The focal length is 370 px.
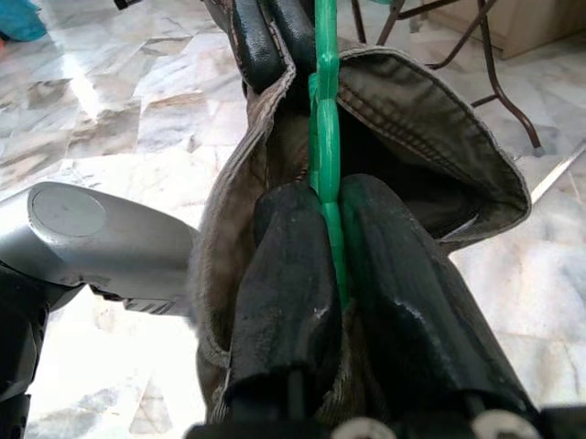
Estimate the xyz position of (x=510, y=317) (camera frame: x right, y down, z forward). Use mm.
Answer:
(475, 233, 821)

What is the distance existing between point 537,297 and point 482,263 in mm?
133

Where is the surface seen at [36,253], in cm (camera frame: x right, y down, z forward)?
(-18.4, 2.8, 25.6)

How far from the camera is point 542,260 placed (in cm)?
88.4

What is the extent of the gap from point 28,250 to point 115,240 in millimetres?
56

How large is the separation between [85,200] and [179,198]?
87.6cm

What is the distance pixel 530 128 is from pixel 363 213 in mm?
1213

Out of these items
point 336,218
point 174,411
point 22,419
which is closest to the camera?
point 336,218

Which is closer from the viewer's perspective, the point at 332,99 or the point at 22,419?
the point at 332,99

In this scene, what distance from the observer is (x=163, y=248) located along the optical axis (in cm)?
31.4

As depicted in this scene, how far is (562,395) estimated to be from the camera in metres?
0.73

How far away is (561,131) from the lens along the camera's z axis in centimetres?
111.7

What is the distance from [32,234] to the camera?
9.95 inches

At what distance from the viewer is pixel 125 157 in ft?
4.31

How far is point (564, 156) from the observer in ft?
3.45

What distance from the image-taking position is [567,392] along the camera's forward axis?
73.5 centimetres

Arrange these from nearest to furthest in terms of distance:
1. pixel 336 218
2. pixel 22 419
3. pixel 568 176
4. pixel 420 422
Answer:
1. pixel 420 422
2. pixel 336 218
3. pixel 22 419
4. pixel 568 176

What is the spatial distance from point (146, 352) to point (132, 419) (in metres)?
0.14

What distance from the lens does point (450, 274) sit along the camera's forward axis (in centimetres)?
6.3

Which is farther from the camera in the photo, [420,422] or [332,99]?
[332,99]

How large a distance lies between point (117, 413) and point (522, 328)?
914mm

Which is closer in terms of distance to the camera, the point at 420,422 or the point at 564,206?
the point at 420,422

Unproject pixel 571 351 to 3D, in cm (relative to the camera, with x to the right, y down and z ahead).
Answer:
(57.3, 28.9, 77.2)
